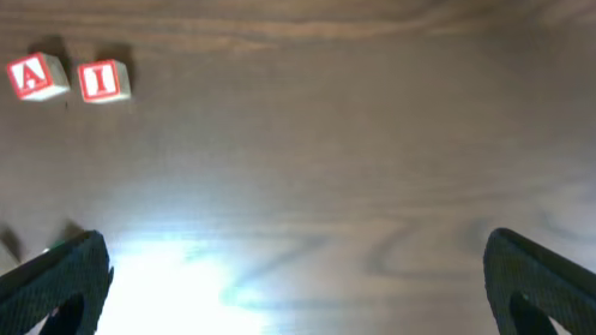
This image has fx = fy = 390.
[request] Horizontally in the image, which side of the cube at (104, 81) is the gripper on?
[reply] right
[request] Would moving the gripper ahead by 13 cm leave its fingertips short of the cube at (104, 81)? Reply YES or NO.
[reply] YES
